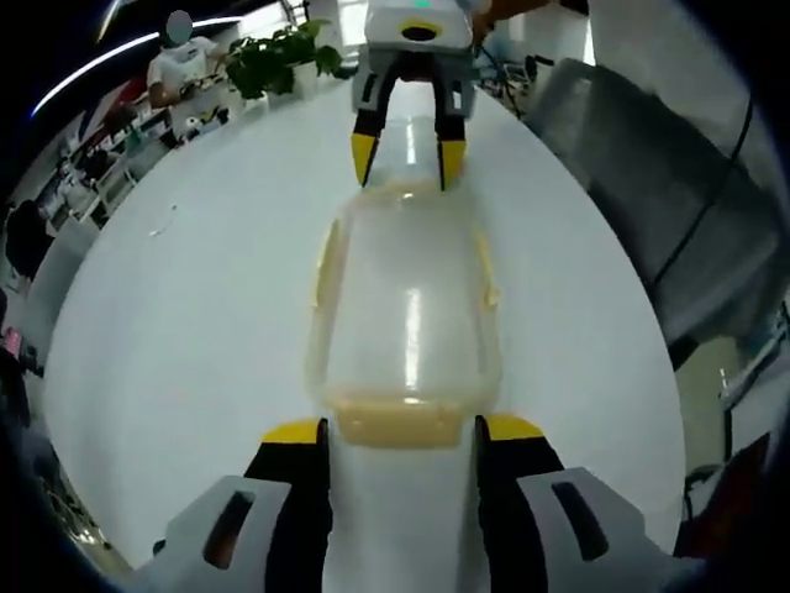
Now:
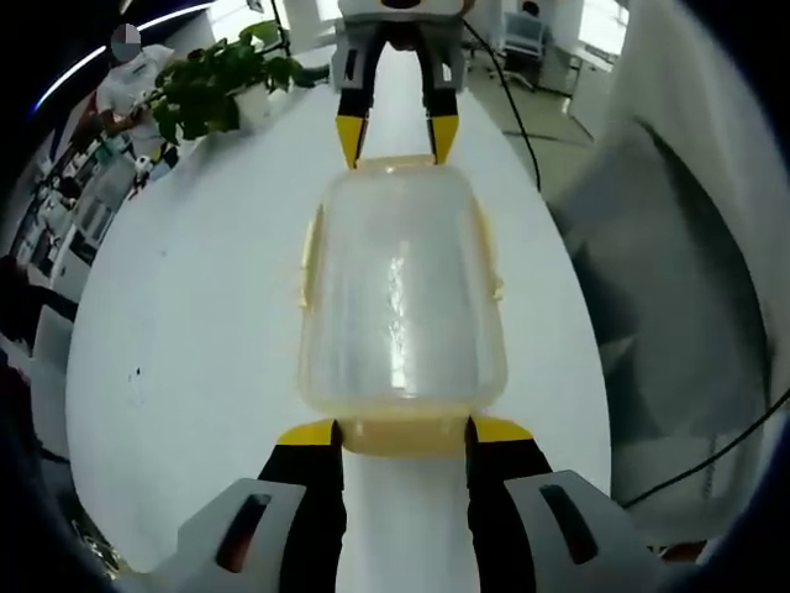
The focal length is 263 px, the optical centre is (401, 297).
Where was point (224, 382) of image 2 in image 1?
[268, 180]
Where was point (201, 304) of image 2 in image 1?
[258, 157]
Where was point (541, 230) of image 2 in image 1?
[514, 126]
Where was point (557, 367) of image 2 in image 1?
[535, 168]
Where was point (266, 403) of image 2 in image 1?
[304, 179]
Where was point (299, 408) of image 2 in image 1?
[334, 175]
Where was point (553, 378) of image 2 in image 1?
[533, 171]
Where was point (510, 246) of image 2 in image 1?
[492, 127]
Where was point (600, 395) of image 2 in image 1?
[580, 190]
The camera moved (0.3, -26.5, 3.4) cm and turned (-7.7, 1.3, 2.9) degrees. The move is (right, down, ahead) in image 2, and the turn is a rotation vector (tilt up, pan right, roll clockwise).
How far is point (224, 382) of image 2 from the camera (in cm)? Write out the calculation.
Match in image 1: (268, 180)
Lens distortion: too large to triangulate
Depth ≈ 21.9 cm
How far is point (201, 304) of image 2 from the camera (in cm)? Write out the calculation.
Match in image 1: (258, 157)
Lens distortion: too large to triangulate
Depth ≈ 26.2 cm
